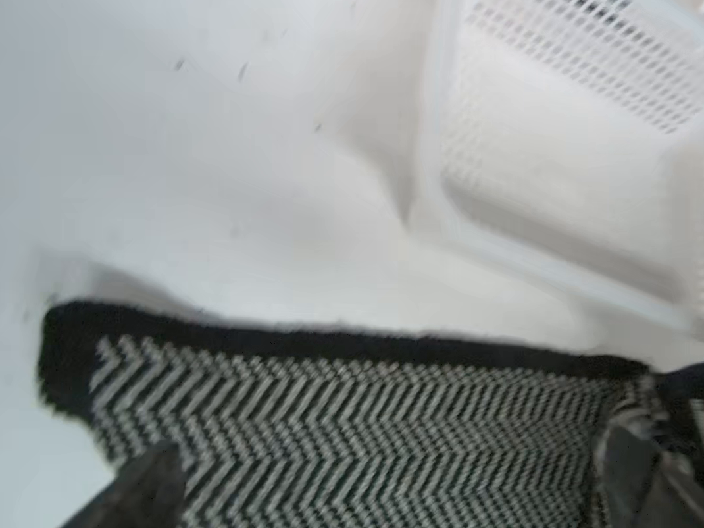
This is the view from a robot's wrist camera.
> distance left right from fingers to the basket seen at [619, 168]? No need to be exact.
right by 0.22 m
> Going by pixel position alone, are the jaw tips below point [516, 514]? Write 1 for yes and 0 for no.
0
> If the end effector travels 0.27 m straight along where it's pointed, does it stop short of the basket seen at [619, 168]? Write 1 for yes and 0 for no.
1
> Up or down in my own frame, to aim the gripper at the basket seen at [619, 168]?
down
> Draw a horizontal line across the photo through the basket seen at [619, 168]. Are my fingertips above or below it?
below
